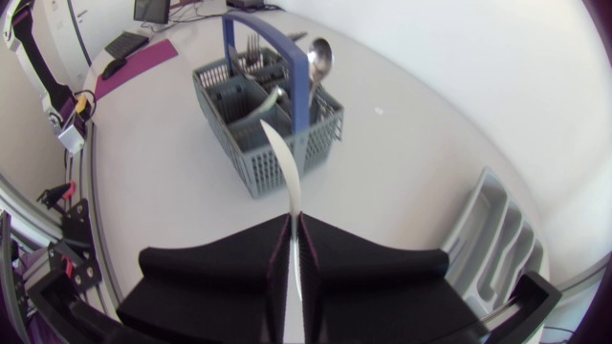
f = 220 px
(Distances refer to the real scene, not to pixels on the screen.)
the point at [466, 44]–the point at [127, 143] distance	881 mm
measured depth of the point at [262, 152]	237 mm
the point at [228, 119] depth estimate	368 mm
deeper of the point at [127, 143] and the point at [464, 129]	The point at [464, 129]
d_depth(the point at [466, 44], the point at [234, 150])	152 mm
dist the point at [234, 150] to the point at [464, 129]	576 mm
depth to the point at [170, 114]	424 mm
